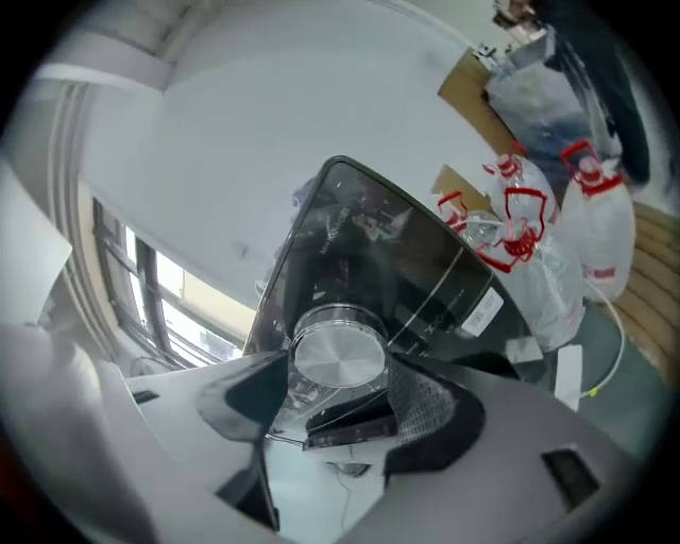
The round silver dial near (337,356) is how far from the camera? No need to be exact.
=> Around 0.09 m
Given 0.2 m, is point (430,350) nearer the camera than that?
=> Yes
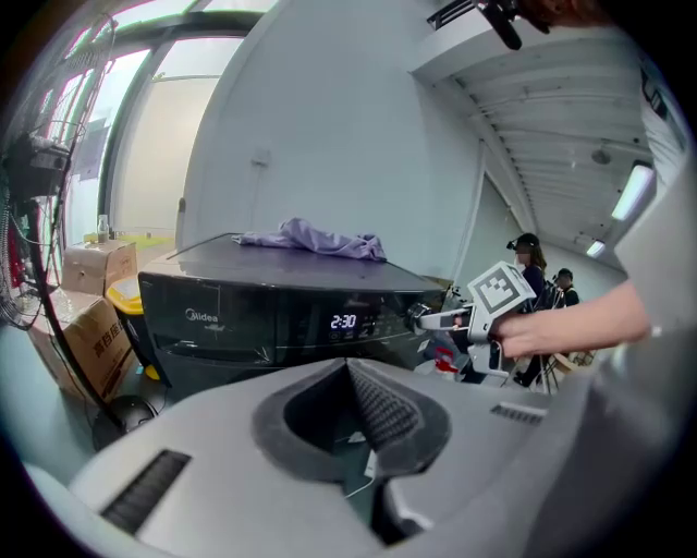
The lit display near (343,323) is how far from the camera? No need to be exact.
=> Around 0.24 m
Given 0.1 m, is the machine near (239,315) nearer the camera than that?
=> No
